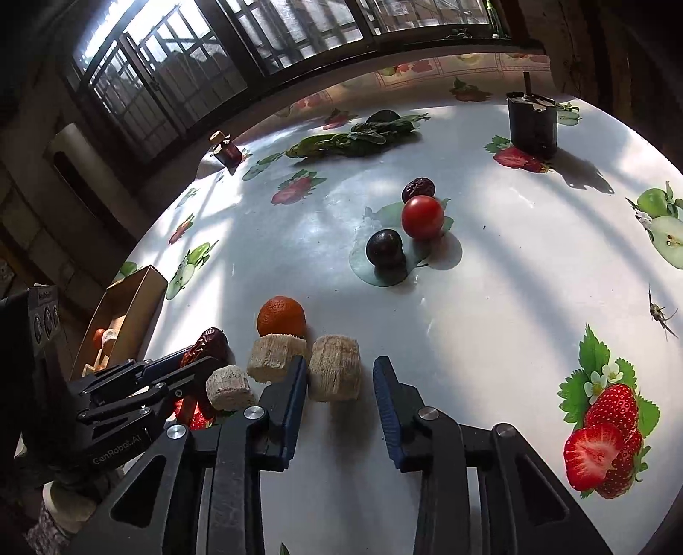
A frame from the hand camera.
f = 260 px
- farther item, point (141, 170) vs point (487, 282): point (141, 170)
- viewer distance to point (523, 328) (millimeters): 112
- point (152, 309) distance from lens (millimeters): 275
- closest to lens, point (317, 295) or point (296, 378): point (296, 378)
